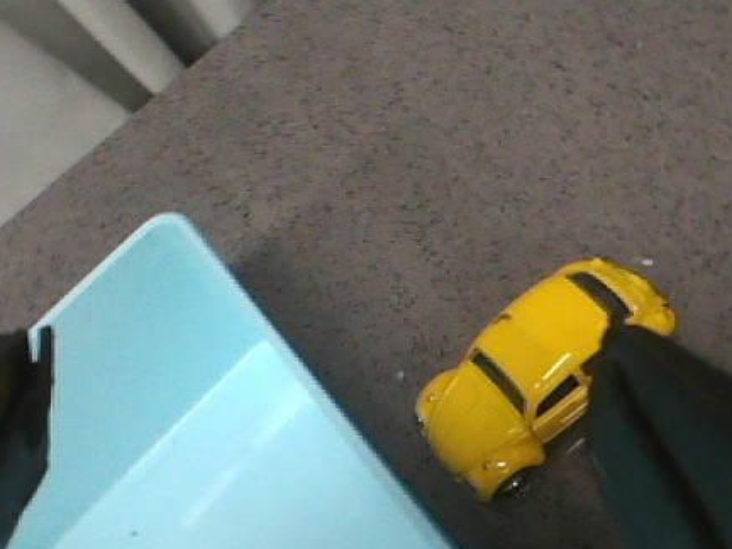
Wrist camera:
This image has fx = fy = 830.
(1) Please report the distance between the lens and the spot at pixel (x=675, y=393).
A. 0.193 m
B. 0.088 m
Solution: B
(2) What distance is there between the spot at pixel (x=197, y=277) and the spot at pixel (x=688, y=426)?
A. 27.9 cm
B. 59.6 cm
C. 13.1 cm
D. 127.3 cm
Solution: A
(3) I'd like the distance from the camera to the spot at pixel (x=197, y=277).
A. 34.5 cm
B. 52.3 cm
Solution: A
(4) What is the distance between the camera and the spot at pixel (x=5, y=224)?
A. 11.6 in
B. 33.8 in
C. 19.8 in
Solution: C
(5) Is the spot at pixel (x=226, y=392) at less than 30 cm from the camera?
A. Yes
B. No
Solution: B
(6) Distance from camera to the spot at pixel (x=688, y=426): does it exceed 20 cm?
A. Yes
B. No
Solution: B
